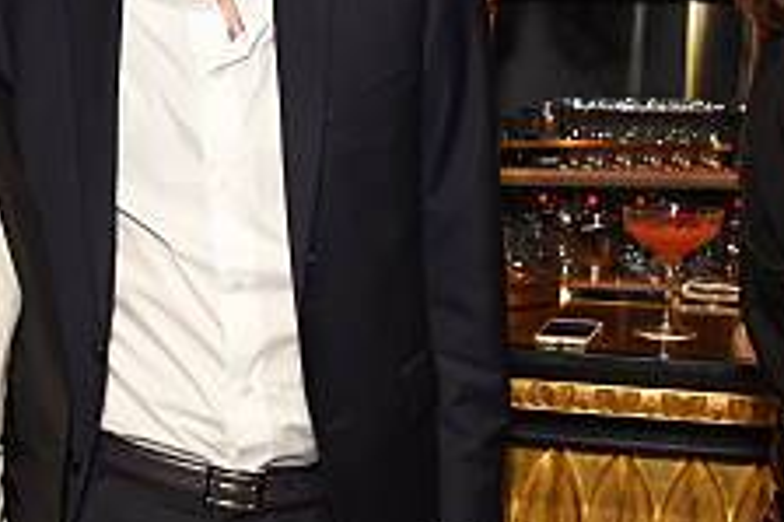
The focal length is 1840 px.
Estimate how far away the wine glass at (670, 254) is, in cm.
274.0
